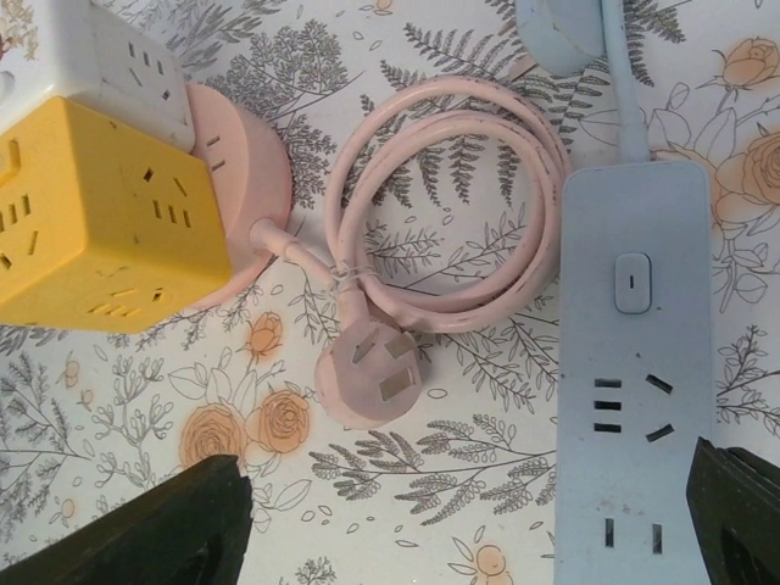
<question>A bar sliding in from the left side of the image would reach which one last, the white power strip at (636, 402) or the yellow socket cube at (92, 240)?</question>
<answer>The white power strip</answer>
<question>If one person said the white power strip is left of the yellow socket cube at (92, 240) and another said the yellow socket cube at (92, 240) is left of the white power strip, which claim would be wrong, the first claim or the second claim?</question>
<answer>The first claim</answer>
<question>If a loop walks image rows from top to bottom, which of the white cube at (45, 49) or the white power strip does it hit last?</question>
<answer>The white power strip</answer>
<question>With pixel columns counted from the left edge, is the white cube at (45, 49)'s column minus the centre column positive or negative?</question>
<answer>Negative</answer>
